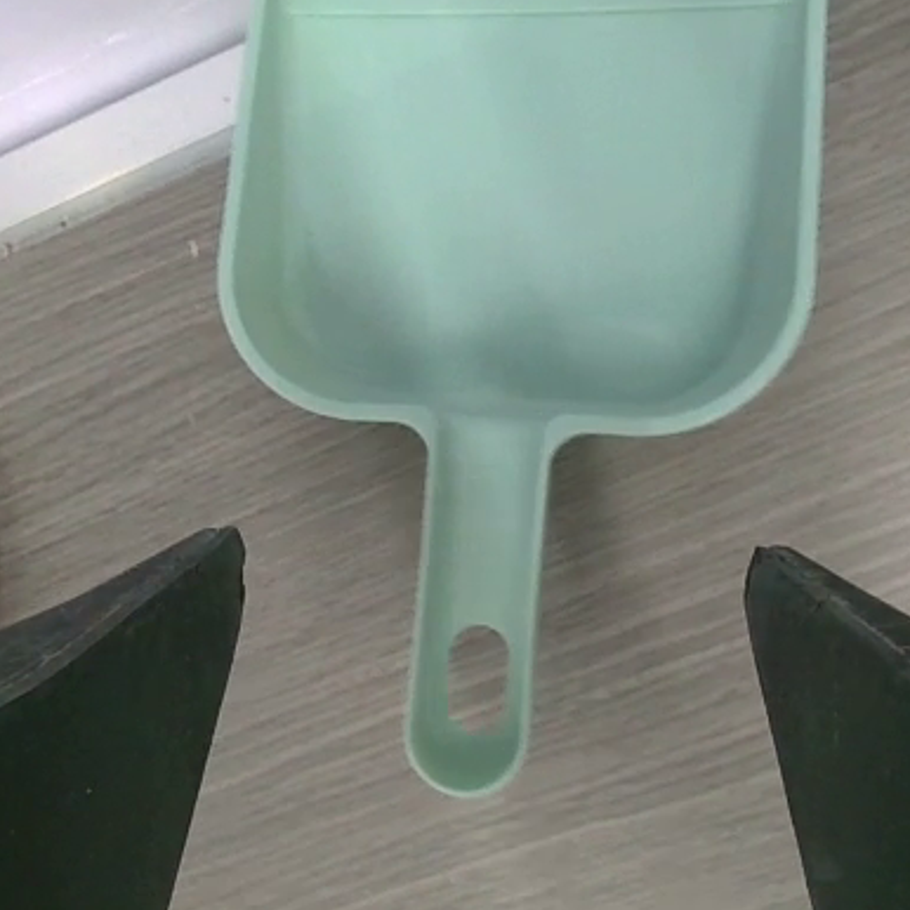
1. How far is the dustpan at (522,194) from the end effector fingertips? Use centimeters. Format: JSON
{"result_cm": 11.9}
